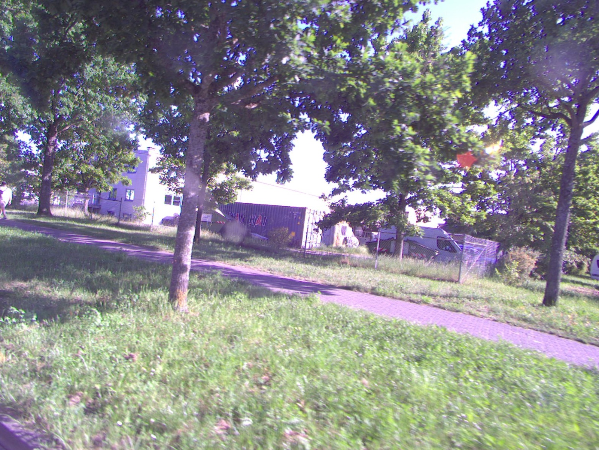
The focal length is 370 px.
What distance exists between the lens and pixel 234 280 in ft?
25.3

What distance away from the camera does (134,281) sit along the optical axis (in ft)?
21.7

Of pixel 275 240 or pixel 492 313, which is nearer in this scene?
pixel 492 313

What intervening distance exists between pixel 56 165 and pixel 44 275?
23685mm

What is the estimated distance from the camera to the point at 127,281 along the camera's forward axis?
22.1 ft

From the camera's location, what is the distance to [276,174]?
286 inches

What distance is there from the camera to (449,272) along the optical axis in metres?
13.6

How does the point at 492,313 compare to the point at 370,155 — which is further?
the point at 492,313

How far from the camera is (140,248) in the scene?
12441 millimetres

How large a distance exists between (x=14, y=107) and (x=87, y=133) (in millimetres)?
9094

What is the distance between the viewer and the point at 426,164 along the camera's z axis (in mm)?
4087

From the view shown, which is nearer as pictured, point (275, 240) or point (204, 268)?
point (204, 268)

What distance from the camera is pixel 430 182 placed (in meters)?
4.39

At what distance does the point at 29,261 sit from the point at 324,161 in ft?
36.6

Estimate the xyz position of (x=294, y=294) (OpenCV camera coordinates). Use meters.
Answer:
(-0.11, 1.30, 7.14)

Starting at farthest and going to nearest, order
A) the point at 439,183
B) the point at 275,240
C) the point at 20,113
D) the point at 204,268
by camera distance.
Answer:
the point at 275,240 → the point at 20,113 → the point at 204,268 → the point at 439,183

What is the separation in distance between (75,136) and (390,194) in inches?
1137

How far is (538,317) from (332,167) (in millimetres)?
9535

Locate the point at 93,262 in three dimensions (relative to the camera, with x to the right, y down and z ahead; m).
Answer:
(-4.81, 0.84, 8.32)

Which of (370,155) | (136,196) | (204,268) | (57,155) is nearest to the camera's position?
(370,155)

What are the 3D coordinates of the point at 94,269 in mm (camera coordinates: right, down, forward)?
(-4363, 906, 7589)

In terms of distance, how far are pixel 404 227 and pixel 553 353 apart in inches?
317

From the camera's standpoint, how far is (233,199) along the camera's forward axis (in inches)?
862
